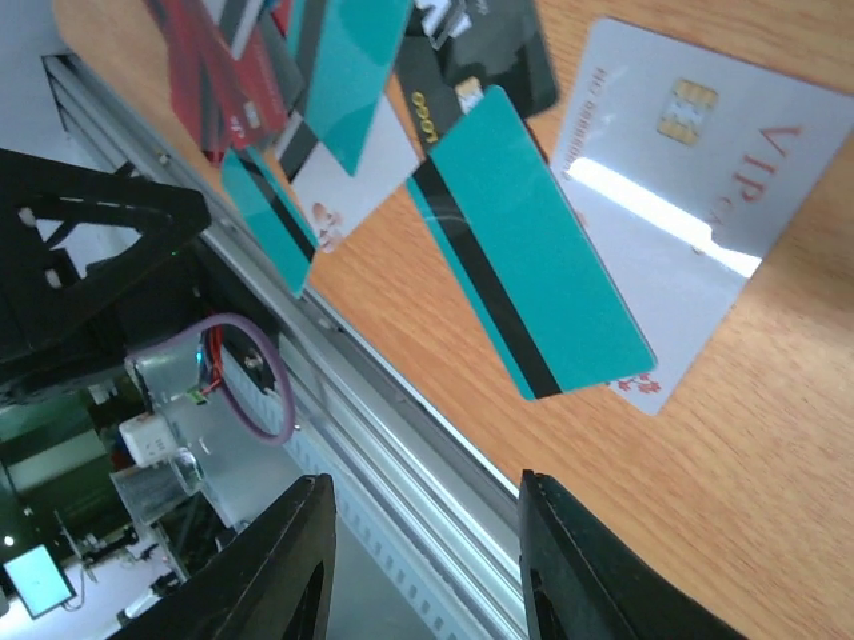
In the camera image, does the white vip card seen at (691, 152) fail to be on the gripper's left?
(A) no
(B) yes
(B) yes
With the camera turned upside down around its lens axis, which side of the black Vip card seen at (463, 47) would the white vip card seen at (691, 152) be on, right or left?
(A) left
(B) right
(A) left
